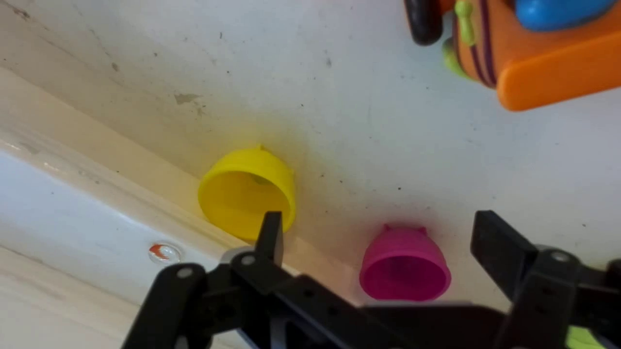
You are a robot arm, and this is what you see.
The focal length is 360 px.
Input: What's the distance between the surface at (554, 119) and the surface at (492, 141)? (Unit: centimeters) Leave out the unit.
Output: 3.2
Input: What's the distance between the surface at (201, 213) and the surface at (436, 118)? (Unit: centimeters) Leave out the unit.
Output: 15.4
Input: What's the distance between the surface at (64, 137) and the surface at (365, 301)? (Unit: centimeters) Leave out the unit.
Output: 24.4
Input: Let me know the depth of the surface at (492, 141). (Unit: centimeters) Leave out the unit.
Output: 20.3
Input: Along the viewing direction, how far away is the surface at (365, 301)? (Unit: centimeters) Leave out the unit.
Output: 29.5
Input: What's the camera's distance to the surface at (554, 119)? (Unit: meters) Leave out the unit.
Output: 0.190
